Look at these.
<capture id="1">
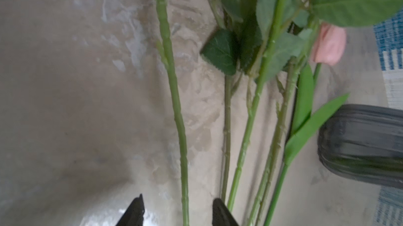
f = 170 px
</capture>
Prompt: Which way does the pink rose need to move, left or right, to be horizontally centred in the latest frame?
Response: Left

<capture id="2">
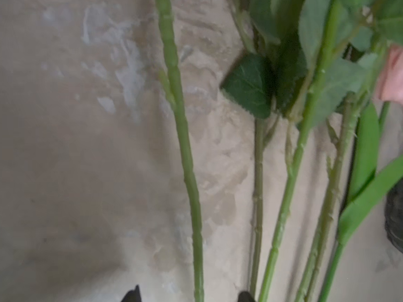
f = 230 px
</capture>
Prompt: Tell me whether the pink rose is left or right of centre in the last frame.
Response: Right

